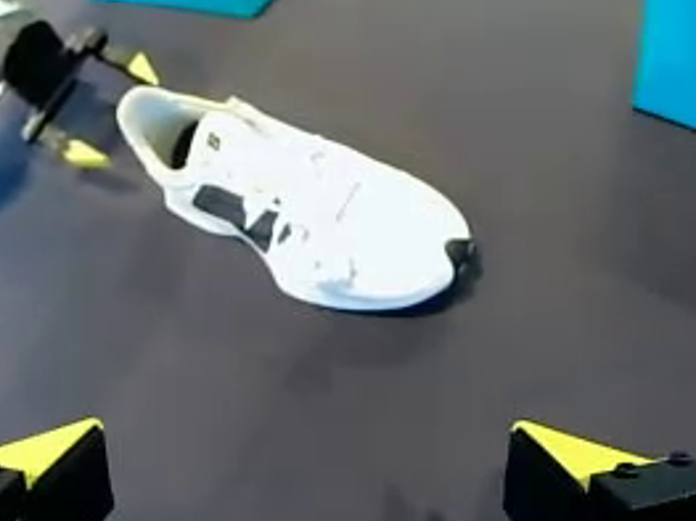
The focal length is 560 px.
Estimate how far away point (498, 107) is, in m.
0.440
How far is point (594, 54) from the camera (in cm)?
42.8
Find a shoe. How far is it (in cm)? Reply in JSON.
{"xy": [295, 194], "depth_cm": 37.7}
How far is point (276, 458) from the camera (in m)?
0.380
